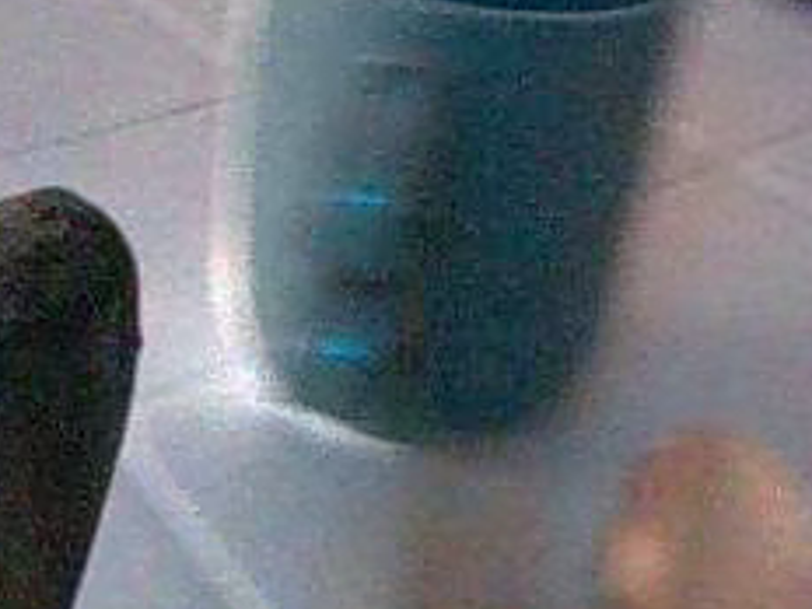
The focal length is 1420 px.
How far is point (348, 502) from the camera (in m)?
0.238
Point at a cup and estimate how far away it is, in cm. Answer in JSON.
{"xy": [460, 40], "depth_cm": 21.1}
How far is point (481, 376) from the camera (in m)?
0.244
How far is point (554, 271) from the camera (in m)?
0.236
